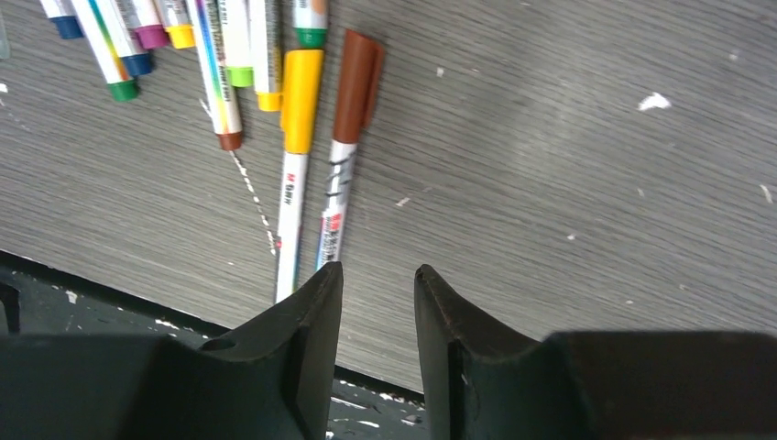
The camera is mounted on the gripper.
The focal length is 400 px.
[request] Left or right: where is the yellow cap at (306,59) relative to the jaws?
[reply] left
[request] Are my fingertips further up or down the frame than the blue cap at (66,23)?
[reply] Down.
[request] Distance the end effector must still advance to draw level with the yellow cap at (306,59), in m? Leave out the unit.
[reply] 0.060
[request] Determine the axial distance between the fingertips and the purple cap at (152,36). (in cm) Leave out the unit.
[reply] 7.1
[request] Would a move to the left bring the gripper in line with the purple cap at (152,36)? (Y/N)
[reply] Y.
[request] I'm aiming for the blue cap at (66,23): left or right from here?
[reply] left
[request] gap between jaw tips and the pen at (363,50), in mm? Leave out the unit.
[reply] 82
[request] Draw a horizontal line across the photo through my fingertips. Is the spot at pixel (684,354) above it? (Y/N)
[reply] N.
